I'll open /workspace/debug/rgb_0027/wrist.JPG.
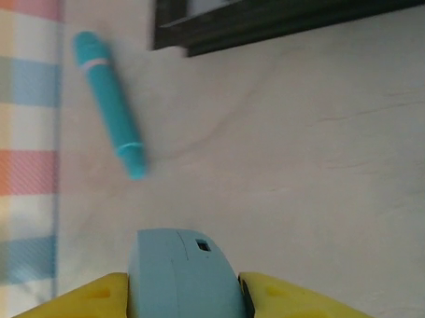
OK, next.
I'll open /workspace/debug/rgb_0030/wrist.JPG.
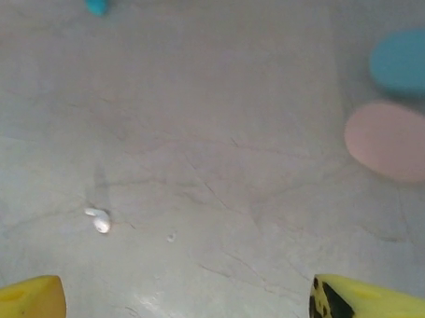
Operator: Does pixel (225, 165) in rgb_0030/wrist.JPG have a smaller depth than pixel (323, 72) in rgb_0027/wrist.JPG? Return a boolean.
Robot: false
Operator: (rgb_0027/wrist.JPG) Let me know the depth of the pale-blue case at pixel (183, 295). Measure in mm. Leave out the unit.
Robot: 77
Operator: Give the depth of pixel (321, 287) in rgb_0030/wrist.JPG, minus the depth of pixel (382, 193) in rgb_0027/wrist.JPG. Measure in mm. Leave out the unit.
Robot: -134
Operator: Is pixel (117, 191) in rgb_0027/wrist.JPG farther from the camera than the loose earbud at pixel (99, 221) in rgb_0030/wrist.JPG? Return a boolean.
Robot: true
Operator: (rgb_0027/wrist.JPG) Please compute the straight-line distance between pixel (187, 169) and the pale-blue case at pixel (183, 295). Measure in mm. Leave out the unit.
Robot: 285
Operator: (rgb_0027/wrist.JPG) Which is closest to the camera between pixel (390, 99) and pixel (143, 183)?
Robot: pixel (390, 99)
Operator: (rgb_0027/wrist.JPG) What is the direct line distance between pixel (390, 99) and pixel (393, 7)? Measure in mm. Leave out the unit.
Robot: 51
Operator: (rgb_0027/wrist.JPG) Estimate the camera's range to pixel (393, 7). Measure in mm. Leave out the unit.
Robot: 213
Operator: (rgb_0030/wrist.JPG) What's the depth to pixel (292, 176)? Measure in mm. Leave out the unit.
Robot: 276
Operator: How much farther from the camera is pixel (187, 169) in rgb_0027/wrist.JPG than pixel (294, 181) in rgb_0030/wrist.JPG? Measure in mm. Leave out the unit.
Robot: 86
